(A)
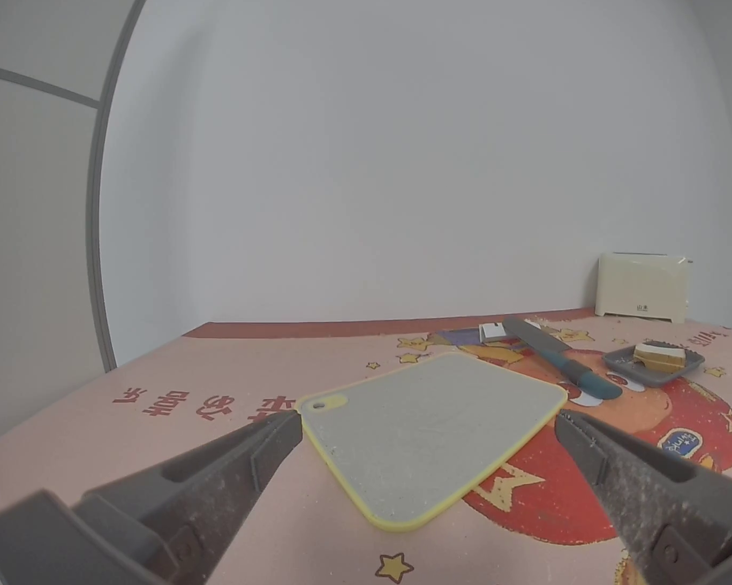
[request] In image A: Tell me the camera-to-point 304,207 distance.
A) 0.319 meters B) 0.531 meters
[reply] B
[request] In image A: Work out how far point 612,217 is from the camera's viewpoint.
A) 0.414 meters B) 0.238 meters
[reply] A
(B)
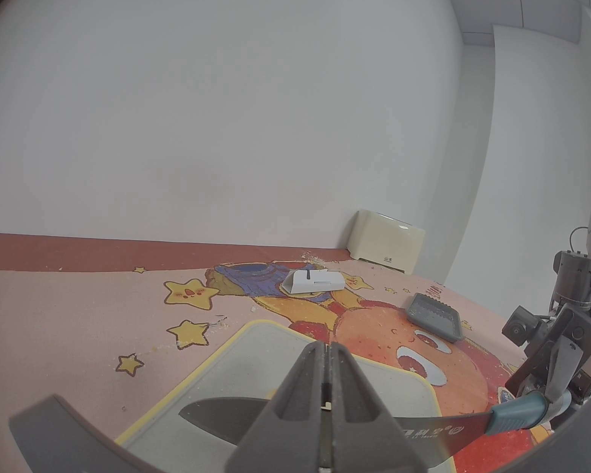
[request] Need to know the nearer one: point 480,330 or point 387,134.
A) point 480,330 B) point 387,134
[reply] A
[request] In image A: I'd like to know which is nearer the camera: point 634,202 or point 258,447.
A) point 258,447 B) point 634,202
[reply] A
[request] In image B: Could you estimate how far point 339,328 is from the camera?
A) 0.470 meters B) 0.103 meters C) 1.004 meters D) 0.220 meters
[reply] D
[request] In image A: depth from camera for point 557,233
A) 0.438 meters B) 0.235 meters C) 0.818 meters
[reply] A
